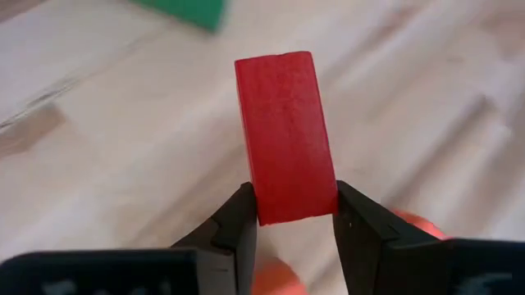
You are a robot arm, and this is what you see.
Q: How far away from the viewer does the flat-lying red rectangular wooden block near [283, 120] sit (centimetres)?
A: 9.8
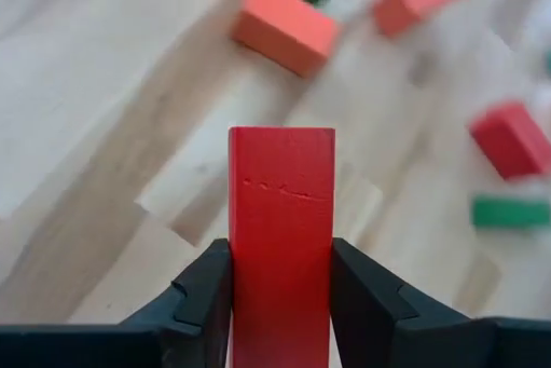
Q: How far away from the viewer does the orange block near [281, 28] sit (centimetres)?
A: 21.2
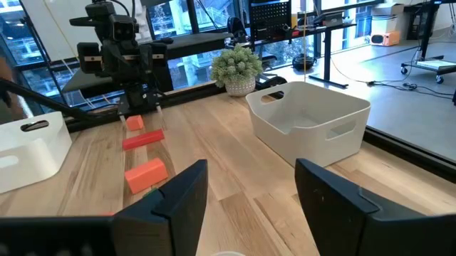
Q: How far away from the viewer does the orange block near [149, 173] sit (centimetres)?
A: 37.3
